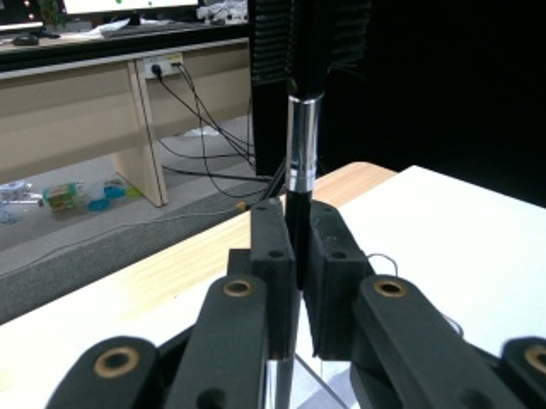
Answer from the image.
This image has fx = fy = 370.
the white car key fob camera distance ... can't see any white car key fob
estimated depth of the silver ferrule ... 8.7 centimetres
